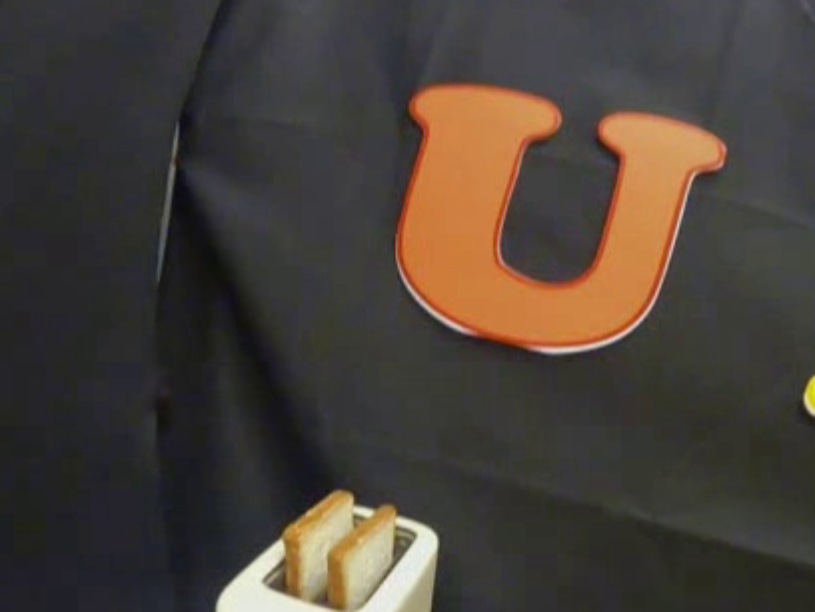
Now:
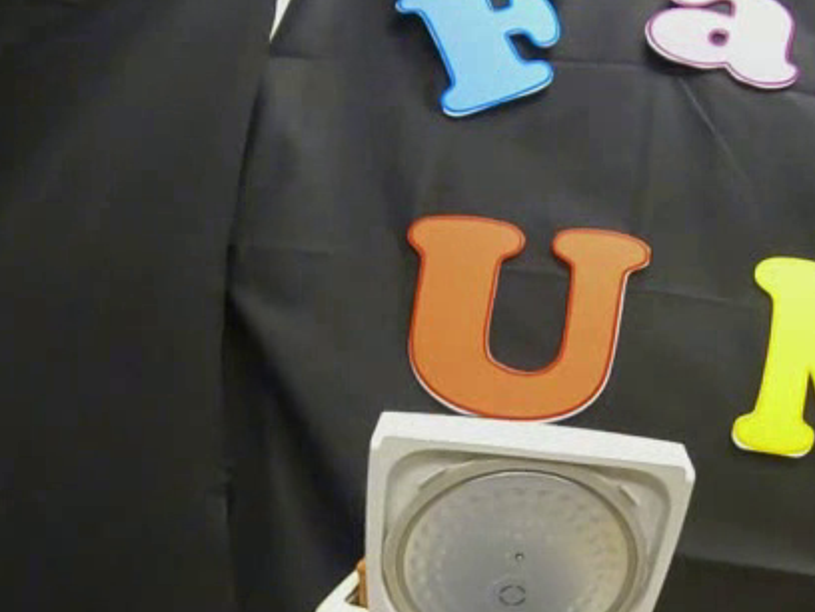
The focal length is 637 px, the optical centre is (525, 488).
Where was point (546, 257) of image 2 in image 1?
[588, 142]
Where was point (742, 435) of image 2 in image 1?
out of view
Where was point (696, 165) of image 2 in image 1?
[792, 62]
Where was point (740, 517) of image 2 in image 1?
[795, 499]
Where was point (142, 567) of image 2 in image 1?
[53, 505]
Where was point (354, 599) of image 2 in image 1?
[279, 578]
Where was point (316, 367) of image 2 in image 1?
[278, 260]
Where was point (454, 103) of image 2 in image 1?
out of view
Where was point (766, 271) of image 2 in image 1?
out of view
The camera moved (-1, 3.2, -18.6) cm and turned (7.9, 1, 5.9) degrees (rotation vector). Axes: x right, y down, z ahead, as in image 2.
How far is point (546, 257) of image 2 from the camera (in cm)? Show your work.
Same point in image 1: (588, 142)
Lens distortion: too large to triangulate
Estimated depth ~ 75.5 cm
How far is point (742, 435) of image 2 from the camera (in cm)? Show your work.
Same point in image 1: out of view, so can't triangulate
Estimated depth ~ 77.1 cm
